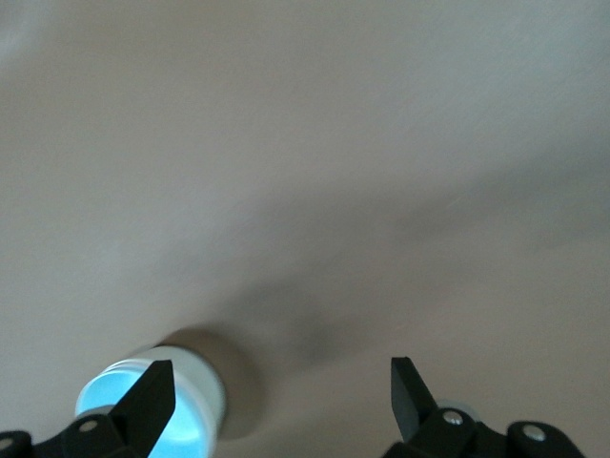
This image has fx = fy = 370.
I want to point straight at the spot @ <207, 393>. In my camera view, up or down?
Down
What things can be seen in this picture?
Two black gripper fingers with screws, a rounded white and light blue object, and a plain greyish surface with soft shadows.
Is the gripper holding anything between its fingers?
No, nothing between them
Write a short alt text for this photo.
A robot gripper's black fingers over a plain grey surface, with a round white and light blue object at the lower left.
For alignment with the spot @ <207, 393>, what lateral step should the arm take?
Left 2.8 inches
How far forward along the approach axis does the spot @ <207, 393> sit relative to the gripper's fingertips?
5.3 inches
